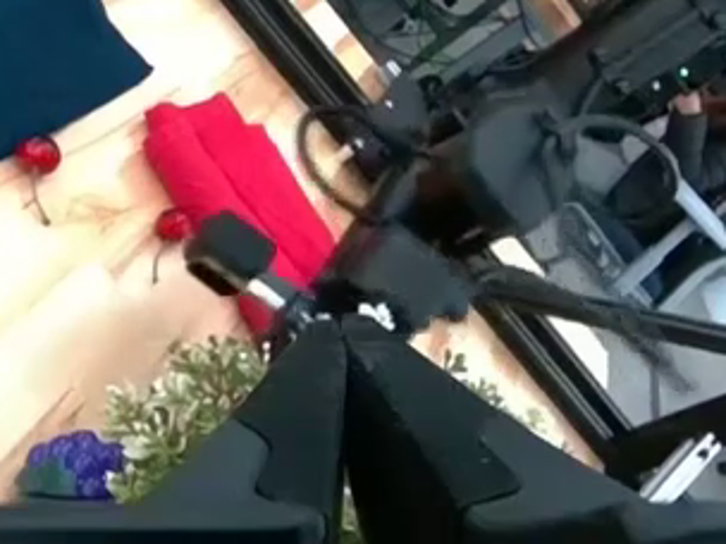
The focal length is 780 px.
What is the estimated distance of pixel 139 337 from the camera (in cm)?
43.6

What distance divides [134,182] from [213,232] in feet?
0.410

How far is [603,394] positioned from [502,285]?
0.210 m

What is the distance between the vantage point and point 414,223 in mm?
434

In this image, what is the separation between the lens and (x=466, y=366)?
2.391 feet

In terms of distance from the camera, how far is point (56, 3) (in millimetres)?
485

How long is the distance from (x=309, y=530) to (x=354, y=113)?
717mm

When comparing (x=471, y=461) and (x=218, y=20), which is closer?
(x=471, y=461)

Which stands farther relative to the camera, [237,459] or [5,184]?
[5,184]

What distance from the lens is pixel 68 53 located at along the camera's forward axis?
1.586 feet

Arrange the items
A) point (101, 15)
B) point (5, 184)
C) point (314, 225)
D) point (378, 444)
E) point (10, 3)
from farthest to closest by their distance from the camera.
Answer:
point (314, 225) > point (101, 15) > point (10, 3) > point (5, 184) > point (378, 444)

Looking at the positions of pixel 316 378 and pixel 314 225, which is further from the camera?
pixel 314 225

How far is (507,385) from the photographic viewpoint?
77.6 cm

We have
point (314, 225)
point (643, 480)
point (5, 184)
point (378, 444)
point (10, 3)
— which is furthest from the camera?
point (643, 480)

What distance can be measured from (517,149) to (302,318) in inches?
5.55

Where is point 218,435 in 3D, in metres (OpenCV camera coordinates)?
(-0.013, 0.015, 0.071)

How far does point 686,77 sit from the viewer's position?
0.473 meters

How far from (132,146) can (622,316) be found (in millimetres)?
502

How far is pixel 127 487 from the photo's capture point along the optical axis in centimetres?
24.5

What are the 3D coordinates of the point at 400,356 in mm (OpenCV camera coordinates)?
(4, 10, 94)

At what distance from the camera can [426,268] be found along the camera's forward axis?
39.2 cm

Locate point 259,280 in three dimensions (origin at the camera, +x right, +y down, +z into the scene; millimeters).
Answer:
(-55, 4, 399)

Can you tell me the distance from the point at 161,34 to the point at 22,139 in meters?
0.202
